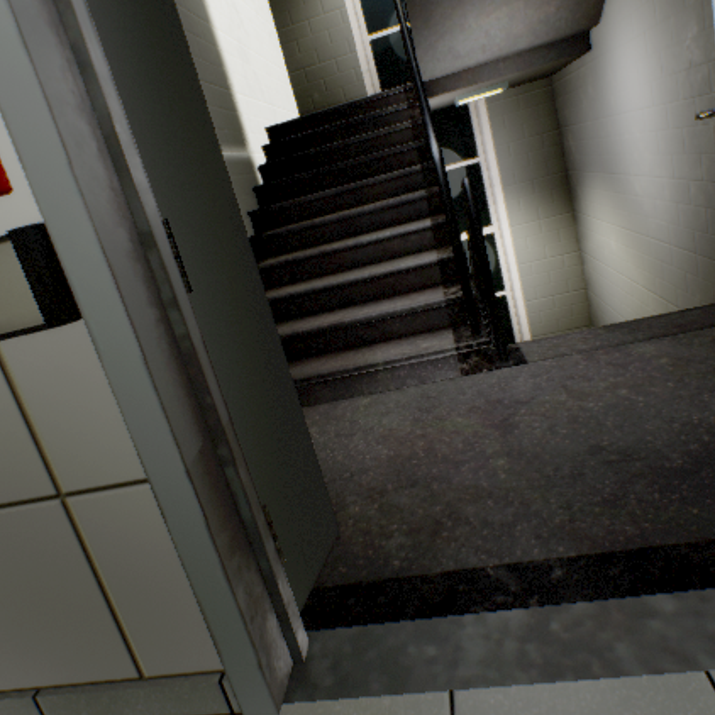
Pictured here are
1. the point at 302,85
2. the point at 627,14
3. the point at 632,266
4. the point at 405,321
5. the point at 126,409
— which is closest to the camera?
the point at 126,409

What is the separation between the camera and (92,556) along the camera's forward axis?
1216 mm

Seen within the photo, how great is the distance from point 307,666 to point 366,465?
0.90 metres

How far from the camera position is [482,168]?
22.0 ft

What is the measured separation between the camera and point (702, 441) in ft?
5.86

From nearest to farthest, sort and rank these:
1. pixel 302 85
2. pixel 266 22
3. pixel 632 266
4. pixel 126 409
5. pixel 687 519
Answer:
pixel 126 409, pixel 687 519, pixel 632 266, pixel 266 22, pixel 302 85

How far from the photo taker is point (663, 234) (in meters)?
4.11

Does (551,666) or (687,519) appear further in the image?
(687,519)

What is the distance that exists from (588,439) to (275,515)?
3.78 feet

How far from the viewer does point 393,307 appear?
301cm

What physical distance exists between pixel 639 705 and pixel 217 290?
124 cm

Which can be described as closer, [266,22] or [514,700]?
[514,700]

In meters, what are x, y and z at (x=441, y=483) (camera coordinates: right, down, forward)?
(0.29, 0.43, 1.94)

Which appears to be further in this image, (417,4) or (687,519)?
(417,4)

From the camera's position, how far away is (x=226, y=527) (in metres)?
1.19

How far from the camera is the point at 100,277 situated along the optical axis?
0.96 meters

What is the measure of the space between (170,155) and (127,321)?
48 cm

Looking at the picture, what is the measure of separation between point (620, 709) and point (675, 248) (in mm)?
3705

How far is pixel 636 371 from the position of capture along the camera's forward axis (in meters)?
2.34

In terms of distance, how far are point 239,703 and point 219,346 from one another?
2.66ft

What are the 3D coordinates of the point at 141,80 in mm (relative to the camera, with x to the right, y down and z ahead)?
(-489, -629, 1171)

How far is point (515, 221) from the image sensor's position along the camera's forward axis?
6745mm

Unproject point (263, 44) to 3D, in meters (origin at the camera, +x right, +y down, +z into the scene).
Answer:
(-1.02, -3.37, 5.56)
